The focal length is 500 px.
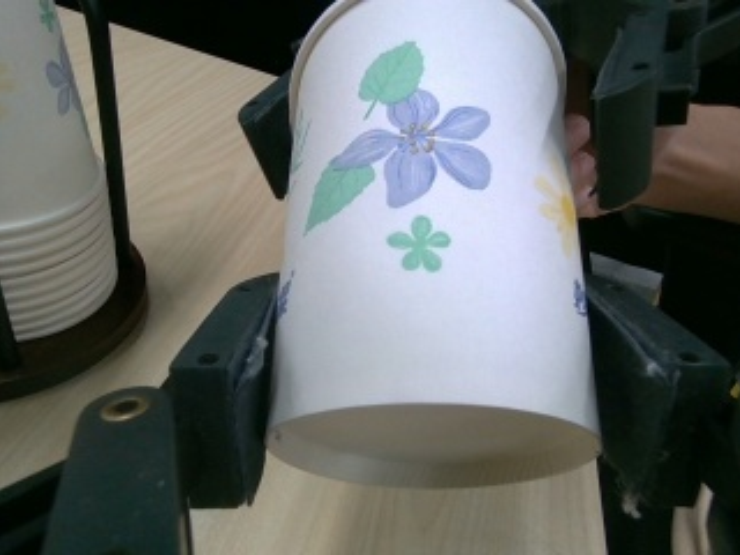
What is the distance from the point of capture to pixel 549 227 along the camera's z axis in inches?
3.09

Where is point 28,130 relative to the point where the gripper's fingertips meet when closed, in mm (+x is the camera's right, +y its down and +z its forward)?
(-113, -51, 37)

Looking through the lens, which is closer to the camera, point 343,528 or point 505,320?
point 505,320

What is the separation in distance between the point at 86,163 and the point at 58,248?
31 millimetres

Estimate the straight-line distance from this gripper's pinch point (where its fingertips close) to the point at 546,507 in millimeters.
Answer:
133

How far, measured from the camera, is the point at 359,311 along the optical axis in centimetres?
7.1

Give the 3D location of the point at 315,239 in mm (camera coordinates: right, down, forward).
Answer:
(-9, -6, 80)

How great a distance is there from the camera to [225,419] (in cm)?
7.0

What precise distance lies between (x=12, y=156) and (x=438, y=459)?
0.150 metres

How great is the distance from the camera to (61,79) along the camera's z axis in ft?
0.513

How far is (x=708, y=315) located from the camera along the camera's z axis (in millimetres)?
368

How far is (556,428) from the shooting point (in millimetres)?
73

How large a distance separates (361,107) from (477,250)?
3.2 cm

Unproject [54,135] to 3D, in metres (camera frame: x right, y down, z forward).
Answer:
(-0.099, -0.045, 0.158)

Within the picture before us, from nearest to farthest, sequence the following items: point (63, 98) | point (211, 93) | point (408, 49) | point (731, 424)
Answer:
point (731, 424), point (408, 49), point (63, 98), point (211, 93)

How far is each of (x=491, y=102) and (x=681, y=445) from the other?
59 millimetres

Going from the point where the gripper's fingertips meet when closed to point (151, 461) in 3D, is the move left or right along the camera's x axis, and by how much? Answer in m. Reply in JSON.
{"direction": "left", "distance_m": 0.036}

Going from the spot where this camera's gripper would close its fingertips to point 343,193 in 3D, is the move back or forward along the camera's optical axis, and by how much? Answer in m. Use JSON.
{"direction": "back", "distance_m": 0.034}

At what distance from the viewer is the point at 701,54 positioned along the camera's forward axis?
109 millimetres

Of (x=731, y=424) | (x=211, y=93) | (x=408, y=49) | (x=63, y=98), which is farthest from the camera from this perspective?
(x=211, y=93)

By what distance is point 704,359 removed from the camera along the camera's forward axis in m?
0.068

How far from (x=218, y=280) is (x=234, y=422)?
0.633 ft

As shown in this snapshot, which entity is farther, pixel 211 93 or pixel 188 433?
pixel 211 93

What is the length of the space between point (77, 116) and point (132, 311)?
0.080 m

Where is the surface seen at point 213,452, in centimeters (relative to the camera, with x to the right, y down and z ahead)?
(-2.2, 2.5, 7.2)

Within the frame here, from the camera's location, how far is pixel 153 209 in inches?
11.28

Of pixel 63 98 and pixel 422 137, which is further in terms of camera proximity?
pixel 63 98
